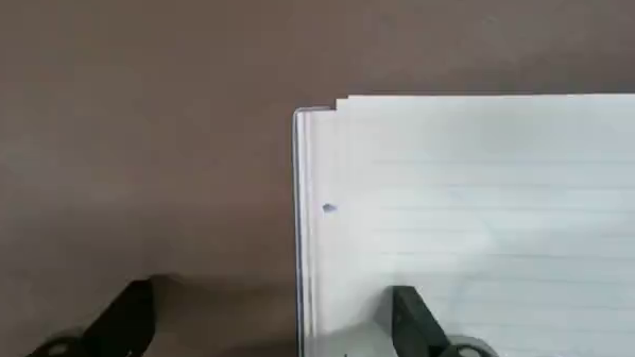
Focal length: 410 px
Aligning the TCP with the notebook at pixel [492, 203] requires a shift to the right.
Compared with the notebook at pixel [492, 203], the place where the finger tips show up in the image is lower.
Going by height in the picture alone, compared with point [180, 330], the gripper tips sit higher.
